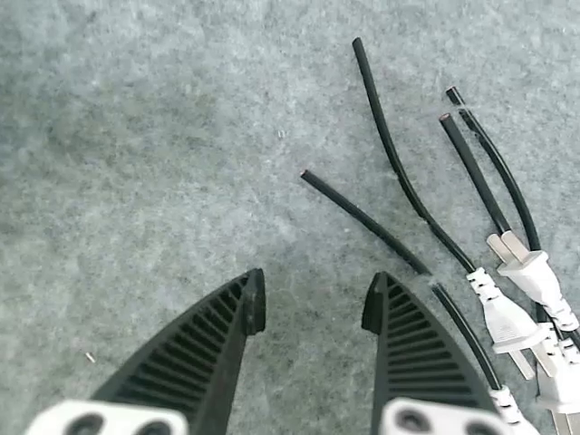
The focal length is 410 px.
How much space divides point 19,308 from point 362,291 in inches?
5.21

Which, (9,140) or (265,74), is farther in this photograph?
(265,74)

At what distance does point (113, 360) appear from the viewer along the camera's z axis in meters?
0.15

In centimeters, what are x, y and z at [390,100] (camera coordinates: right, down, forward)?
(4.5, -5.9, 20.4)

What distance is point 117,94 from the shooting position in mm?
167

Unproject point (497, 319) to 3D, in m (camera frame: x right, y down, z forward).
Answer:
(0.090, 0.046, 0.187)

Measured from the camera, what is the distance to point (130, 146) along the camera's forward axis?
16.5 centimetres

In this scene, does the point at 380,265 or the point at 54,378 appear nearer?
the point at 54,378

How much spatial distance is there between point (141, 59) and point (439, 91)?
0.15 meters

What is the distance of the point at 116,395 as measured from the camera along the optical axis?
0.255ft

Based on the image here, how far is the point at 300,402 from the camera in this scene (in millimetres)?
165

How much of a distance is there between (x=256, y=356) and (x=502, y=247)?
122 mm

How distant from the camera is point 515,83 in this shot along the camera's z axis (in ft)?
0.76

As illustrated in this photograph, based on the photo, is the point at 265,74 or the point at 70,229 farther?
the point at 265,74

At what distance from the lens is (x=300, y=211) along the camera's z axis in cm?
18.0

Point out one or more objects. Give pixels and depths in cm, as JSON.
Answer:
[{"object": "plug", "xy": [505, 323], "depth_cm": 18.5}]

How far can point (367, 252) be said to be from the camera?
18.6 cm

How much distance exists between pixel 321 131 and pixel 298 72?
3.0 cm
